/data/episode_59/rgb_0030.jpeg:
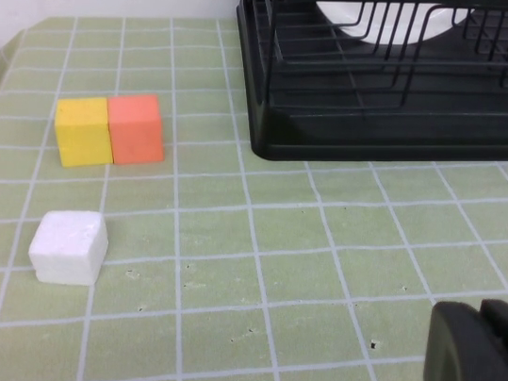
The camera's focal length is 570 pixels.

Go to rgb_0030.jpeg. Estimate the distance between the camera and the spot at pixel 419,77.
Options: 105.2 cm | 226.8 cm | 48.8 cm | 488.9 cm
48.8 cm
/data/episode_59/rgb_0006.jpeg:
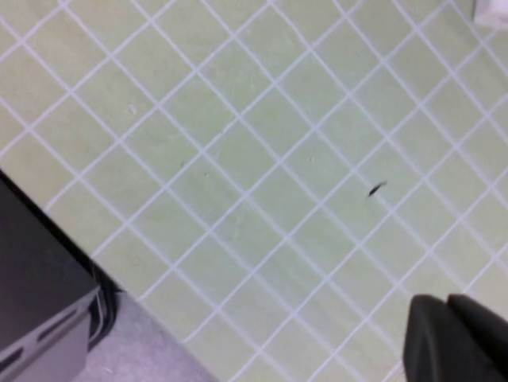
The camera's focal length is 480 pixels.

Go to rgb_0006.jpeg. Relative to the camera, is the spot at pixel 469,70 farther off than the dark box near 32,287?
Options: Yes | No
No
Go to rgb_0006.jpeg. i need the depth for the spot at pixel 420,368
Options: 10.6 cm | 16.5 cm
10.6 cm
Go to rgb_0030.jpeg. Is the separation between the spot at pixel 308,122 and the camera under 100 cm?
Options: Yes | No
Yes
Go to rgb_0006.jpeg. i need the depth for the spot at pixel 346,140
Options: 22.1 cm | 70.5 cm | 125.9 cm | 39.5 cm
39.5 cm
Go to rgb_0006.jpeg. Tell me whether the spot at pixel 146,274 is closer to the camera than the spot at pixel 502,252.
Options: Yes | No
Yes
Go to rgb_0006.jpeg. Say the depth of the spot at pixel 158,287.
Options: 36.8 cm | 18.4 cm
36.8 cm
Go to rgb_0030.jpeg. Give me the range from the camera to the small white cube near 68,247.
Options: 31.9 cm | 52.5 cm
31.9 cm
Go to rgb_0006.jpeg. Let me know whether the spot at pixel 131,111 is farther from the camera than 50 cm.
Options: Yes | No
No
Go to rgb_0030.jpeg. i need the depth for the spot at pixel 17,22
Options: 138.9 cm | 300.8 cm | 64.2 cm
64.2 cm
